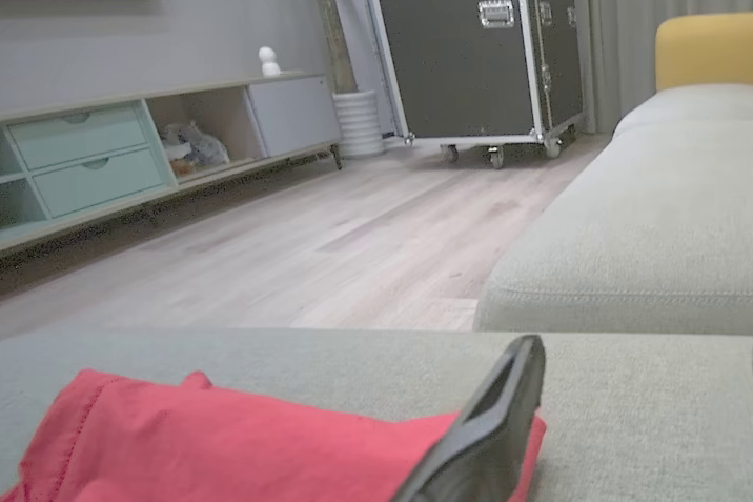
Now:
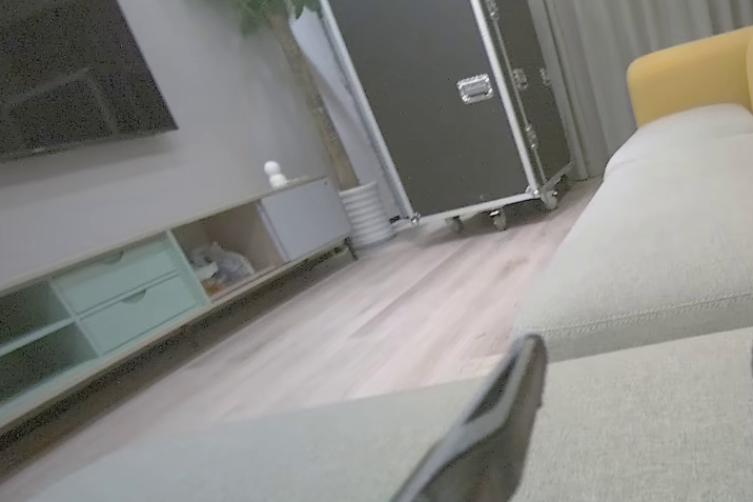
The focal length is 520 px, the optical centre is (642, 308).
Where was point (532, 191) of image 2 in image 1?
[536, 134]
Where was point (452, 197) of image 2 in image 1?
[451, 125]
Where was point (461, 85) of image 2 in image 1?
[482, 7]
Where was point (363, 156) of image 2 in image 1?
[366, 61]
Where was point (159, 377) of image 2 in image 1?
[110, 252]
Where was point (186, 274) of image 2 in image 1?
[155, 149]
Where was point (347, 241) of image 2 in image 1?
[334, 148]
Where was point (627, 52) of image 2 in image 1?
[661, 9]
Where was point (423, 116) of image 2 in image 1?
[436, 32]
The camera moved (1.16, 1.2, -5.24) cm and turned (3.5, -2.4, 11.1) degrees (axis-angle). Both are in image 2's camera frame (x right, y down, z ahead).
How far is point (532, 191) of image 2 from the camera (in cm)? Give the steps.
Same point in image 1: (536, 134)
Lens distortion: small
Without the rotation = (536, 134) rotated by (-3.5, 2.4, -11.1) degrees = (532, 191)
Parallax in x = 532 − 532 = 0 px, too small to triangulate
Depth by eye ≈ 255.9 cm
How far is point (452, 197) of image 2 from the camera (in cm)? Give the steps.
Same point in image 1: (451, 125)
Lens distortion: small
Without the rotation = (451, 125) rotated by (-3.5, 2.4, -11.1) degrees = (451, 199)
Parallax in y = 199 − 197 = 2 px, too small to triangulate
Depth by eye ≈ 260.2 cm
